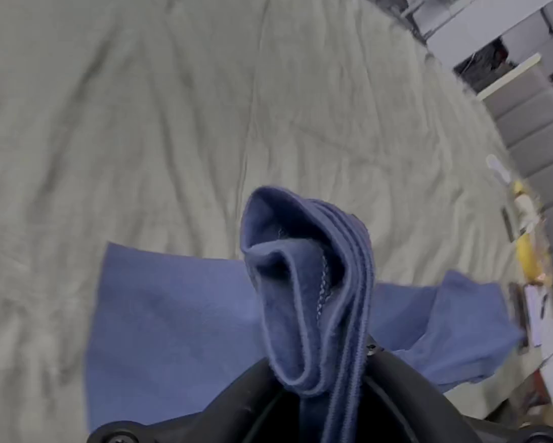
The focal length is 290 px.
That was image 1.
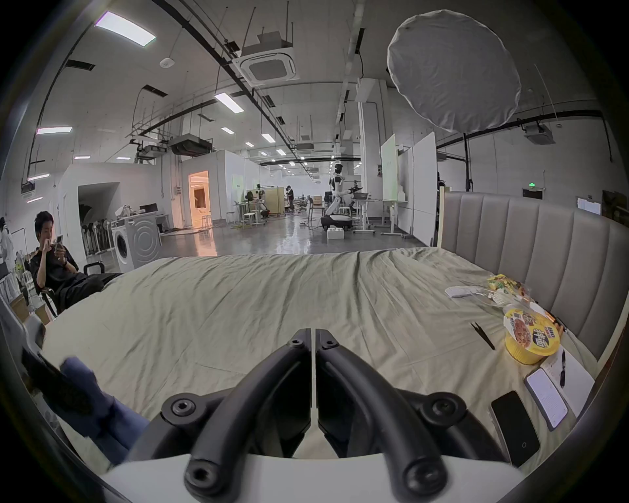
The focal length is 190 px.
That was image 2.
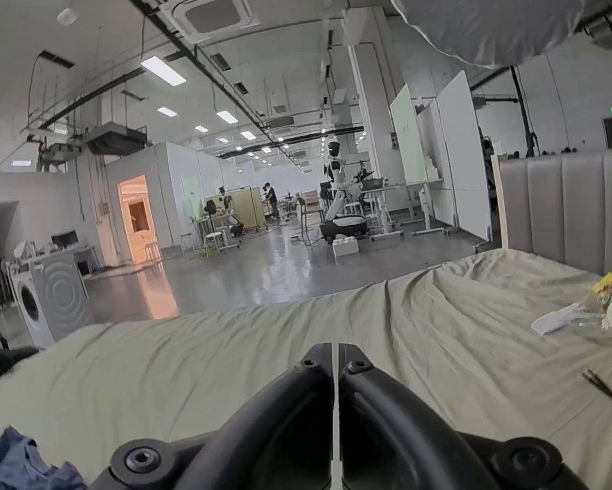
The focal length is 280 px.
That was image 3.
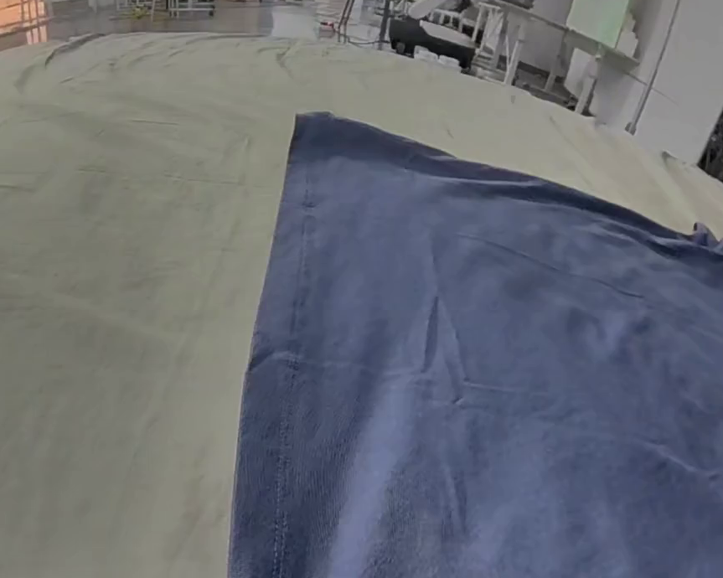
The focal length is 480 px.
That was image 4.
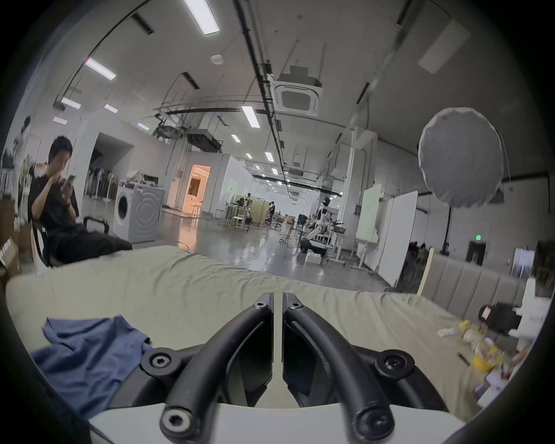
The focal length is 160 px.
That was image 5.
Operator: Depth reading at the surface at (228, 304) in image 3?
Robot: The camera is 272.7 centimeters from the surface at (228, 304) in image 3.
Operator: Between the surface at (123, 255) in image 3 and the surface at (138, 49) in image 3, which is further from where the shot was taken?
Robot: My answer is the surface at (123, 255) in image 3.
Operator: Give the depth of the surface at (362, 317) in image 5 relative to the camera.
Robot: I'd estimate 60.5 centimeters.
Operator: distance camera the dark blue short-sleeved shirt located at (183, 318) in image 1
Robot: I'd estimate 17.7 centimeters.
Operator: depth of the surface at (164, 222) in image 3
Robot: Its depth is about 673.0 centimeters.
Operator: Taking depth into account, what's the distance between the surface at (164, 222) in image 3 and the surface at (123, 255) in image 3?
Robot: Just about 169.9 centimeters.
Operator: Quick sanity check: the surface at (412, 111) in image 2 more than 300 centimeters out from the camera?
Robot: Yes.
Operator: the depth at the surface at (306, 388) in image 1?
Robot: Somewhere near 7.6 centimeters.
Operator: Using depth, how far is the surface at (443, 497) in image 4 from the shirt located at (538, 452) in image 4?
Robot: Approximately 5.6 centimeters.
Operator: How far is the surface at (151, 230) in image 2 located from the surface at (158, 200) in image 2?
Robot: I get 575.8 centimeters.
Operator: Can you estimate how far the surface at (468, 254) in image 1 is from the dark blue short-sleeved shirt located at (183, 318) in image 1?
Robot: Roughly 43.4 centimeters.
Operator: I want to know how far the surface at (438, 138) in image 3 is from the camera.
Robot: I'd say 315.4 centimeters.
